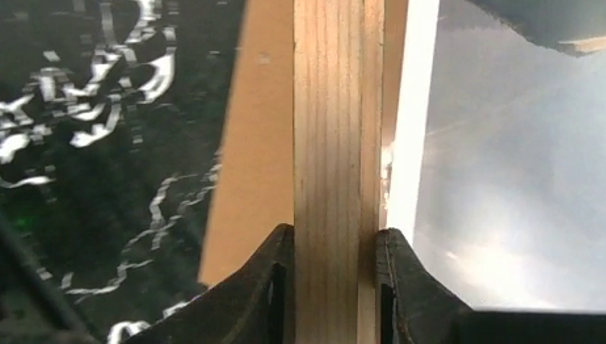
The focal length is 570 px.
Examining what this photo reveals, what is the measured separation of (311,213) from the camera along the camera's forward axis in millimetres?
128

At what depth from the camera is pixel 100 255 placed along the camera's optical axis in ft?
1.067

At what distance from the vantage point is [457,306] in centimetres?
8.9

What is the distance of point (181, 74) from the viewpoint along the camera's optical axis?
0.275 m

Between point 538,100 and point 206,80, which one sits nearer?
point 538,100

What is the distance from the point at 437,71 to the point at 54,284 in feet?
0.835

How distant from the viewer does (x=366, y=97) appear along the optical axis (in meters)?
0.124

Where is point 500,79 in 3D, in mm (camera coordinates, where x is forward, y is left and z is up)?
(212, -76, 36)

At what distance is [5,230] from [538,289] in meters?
0.298

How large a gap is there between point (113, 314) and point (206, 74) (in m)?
0.153

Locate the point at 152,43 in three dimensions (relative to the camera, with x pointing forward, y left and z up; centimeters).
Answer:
(27.8, 7.0, 6.0)

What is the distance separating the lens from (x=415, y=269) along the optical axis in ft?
0.353

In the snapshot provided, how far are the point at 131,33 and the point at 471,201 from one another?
17.7 centimetres

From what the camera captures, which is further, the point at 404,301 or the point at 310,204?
the point at 310,204

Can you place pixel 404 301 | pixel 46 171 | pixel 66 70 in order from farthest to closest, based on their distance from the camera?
pixel 46 171 > pixel 66 70 > pixel 404 301

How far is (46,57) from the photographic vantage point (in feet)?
1.004

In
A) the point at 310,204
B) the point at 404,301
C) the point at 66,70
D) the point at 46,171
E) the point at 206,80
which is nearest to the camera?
the point at 404,301

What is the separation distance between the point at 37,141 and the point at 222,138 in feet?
0.380

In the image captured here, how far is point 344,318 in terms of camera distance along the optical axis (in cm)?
13.0

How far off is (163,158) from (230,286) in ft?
0.660

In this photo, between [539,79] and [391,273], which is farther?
[539,79]

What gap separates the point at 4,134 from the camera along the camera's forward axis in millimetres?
332

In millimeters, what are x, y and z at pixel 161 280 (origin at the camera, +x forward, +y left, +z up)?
(312, 74, -58)
